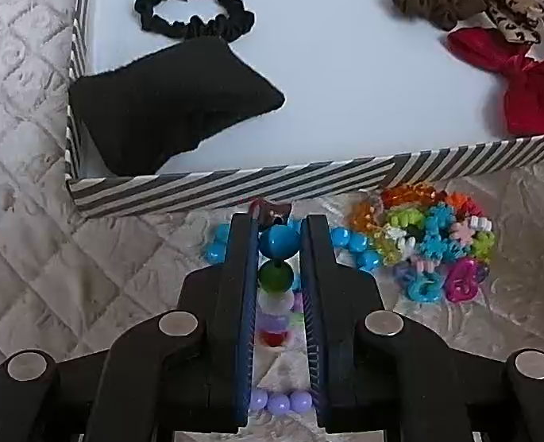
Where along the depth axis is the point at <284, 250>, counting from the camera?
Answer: ~0.126 m
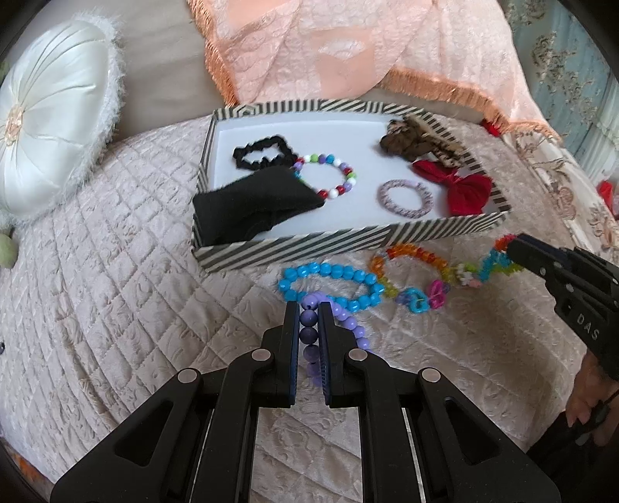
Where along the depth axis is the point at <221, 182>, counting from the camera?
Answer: ~0.234 m
